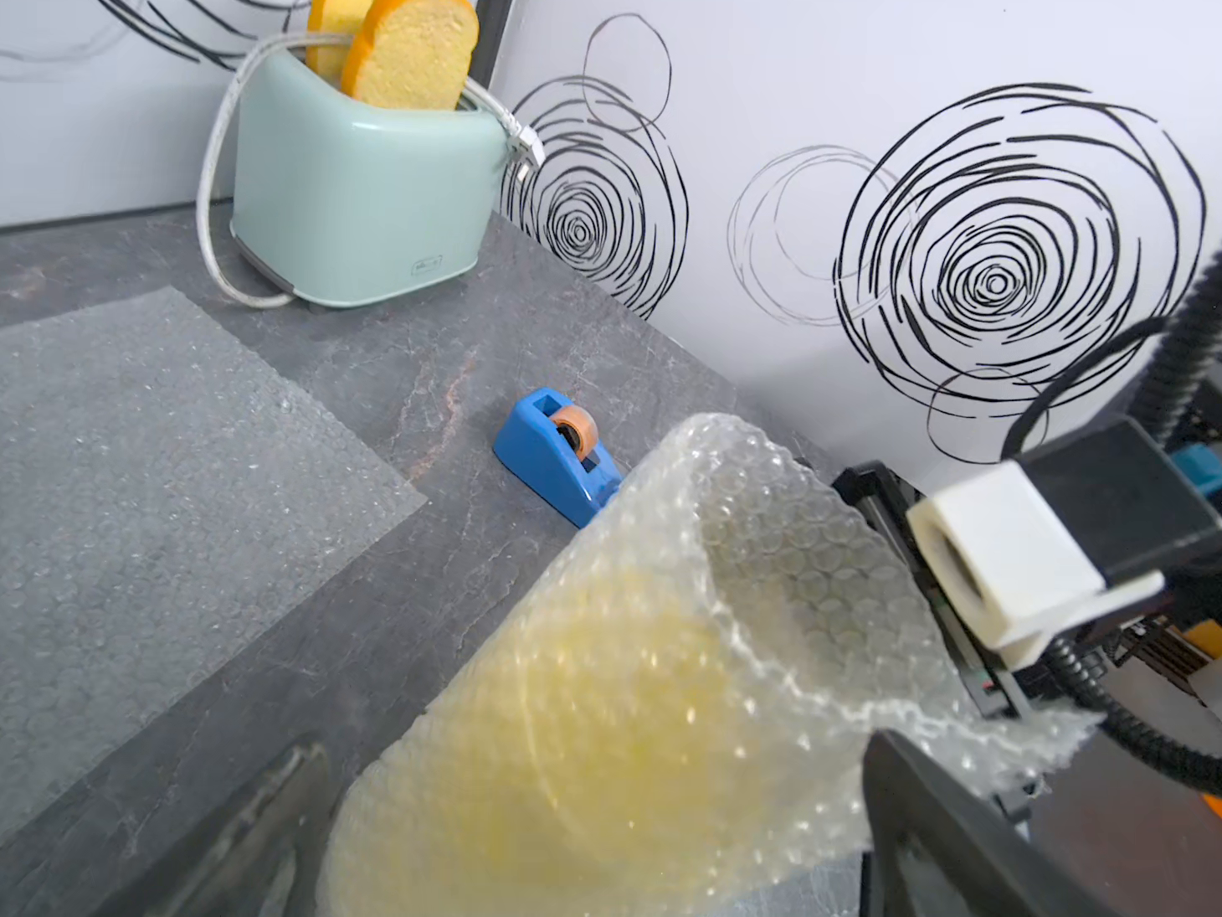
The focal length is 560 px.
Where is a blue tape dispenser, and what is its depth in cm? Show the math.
Position in the image: (546, 442)
Edge pixels: (531, 488), (591, 417)
Apparent span = √((591 - 531)² + (488 - 417)²) = 93 px
True span ≈ 6.9 cm
Distance from the camera = focal length × true span / apparent span = 560 × 6.9 / 93 = 41.5 cm
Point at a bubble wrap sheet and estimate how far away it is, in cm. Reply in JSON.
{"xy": [77, 495], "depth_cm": 29.7}
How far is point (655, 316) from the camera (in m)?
0.789
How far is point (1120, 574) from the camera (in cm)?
11.9
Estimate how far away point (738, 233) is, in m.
0.698
